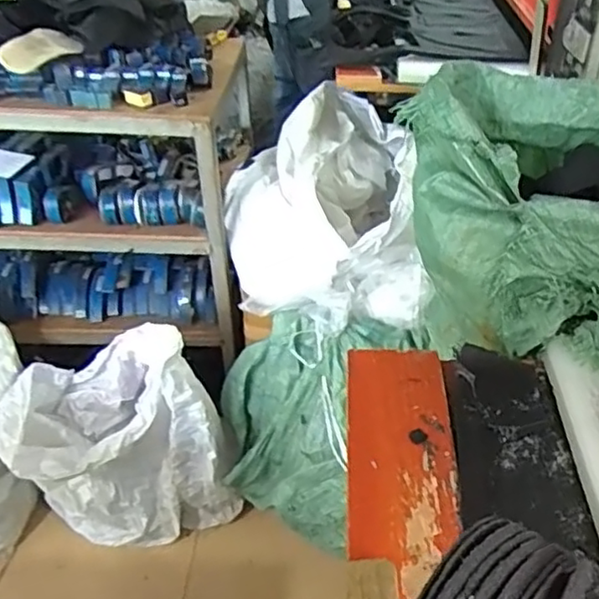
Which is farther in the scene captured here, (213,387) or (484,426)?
(213,387)

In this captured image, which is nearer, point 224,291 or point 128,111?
point 128,111

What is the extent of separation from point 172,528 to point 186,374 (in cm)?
52.0

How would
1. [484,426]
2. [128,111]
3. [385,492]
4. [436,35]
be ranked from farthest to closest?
[436,35] → [128,111] → [484,426] → [385,492]

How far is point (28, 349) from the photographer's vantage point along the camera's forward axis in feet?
5.746

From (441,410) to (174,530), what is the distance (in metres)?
1.213

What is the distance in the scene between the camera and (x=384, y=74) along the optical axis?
1717 mm

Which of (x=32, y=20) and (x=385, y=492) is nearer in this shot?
(x=385, y=492)

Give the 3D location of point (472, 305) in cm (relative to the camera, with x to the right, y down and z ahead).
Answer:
(24.7, 1.0, 87.9)

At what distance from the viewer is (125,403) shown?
1649mm

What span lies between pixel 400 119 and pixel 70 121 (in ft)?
2.656

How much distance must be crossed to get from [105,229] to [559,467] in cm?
120.1

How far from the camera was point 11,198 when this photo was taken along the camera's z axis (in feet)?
5.048

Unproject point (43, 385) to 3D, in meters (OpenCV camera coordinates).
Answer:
(-0.584, 0.212, 1.620)

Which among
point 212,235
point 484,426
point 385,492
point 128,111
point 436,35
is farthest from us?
point 436,35

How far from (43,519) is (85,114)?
1010mm

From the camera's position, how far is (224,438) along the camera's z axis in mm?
1649

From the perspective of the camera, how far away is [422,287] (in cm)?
143.3

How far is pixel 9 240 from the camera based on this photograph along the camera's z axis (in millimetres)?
1560

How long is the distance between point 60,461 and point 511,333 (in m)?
1.121

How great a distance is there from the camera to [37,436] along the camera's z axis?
1.603m

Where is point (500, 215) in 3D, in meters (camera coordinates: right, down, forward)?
(0.273, -0.110, 0.837)

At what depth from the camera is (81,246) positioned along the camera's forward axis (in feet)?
5.154
